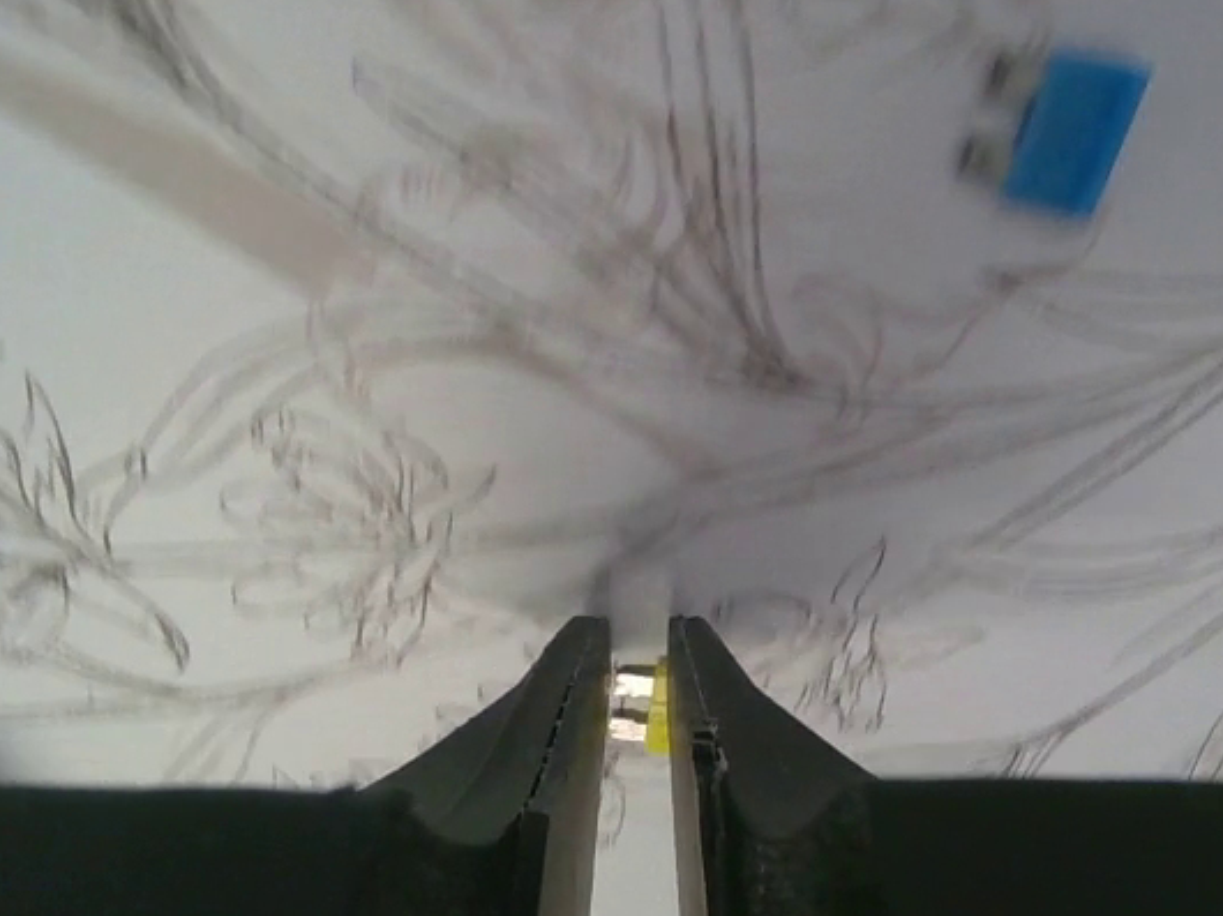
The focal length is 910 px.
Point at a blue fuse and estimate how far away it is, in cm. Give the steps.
Pixel: (1071, 100)
Edges: (991, 102), (1119, 148)
Apparent span = √((1119 - 991)² + (148 - 102)²) = 136 px
Actual span ≈ 1.7 cm
Depth = focal length × actual span / apparent span = 910 × 1.7 / 136 = 11.4 cm
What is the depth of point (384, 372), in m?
0.128
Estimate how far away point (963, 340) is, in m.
0.130
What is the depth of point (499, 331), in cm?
12.6
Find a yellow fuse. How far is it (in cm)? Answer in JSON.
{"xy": [656, 734], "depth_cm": 16.0}
